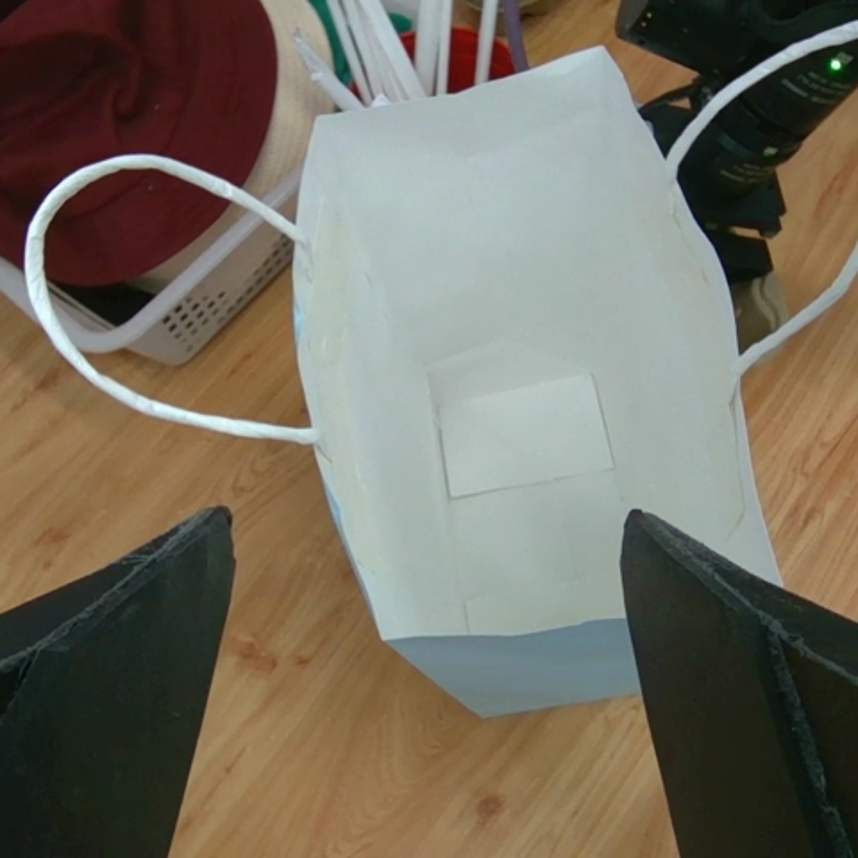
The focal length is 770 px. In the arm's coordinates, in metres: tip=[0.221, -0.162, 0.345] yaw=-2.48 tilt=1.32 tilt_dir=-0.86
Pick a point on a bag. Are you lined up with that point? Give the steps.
Bag: at (521, 367)
Spot straight below the gripper: (532, 708)
Gap right in the picture ≈ 0.005 m
Gap up in the picture ≈ 0.209 m
Picture right, in the arm's axes = (cos(yaw), sin(yaw)) = (cos(-2.48), sin(-2.48)) = (-0.789, -0.614)
Picture up, in the arm's axes = (-sin(yaw), cos(yaw)) = (0.614, -0.789)
Move = gap right · picture right + gap up · picture up = 0.005 · (-0.789, -0.614) + 0.209 · (0.614, -0.789) = (0.124, -0.168) m
Goal = tip + move = (0.221, -0.162) + (0.124, -0.168) = (0.345, -0.330) m
Distance to move = √(0.124² + (-0.168)²) = 0.209 m
Lined up (within 0.02 m)? 0.209 ≥ 0.02, so no
